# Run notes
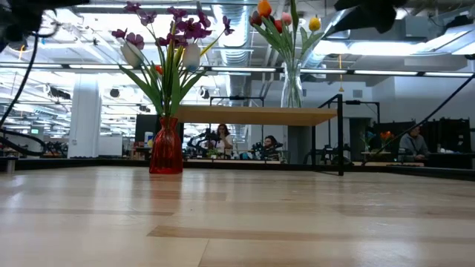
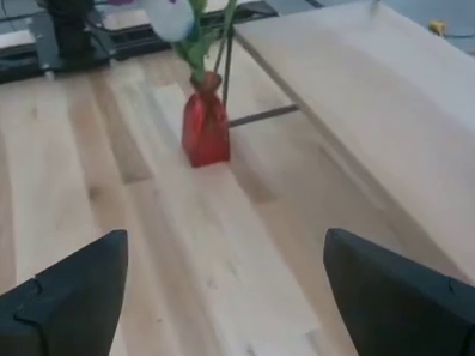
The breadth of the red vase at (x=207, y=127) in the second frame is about five centimetres.
